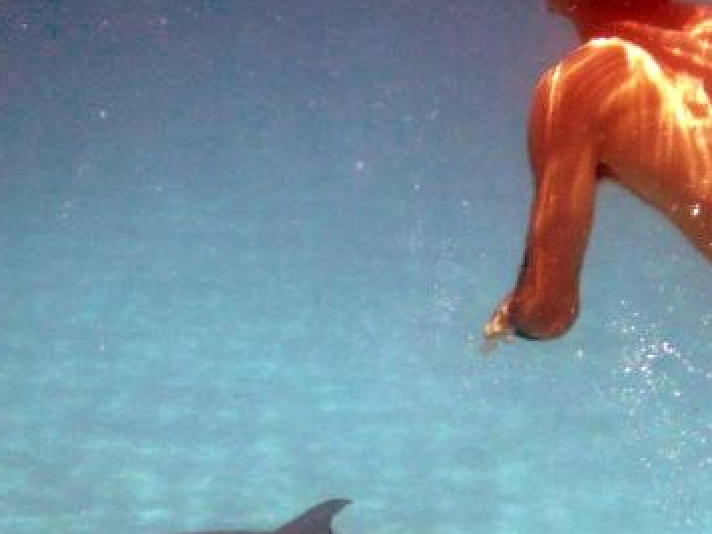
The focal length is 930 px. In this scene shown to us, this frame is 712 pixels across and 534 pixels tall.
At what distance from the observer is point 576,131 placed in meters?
3.24

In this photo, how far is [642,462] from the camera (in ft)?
42.8

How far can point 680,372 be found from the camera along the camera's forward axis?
685 inches

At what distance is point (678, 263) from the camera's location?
2994 cm

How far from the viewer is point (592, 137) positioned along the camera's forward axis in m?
3.26

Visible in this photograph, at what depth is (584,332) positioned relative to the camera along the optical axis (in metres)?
20.0

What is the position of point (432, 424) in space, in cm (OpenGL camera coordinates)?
(122, -254, -1472)

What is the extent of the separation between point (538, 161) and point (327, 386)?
44.5 feet

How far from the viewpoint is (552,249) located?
3201mm

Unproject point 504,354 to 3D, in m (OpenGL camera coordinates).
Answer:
(2.99, -1.79, -18.66)

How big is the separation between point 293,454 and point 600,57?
36.1ft

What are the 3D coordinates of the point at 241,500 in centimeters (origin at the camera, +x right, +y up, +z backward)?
(-152, -311, -1213)

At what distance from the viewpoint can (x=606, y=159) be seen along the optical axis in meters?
3.30

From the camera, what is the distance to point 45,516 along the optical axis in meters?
11.8

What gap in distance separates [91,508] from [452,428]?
5613mm
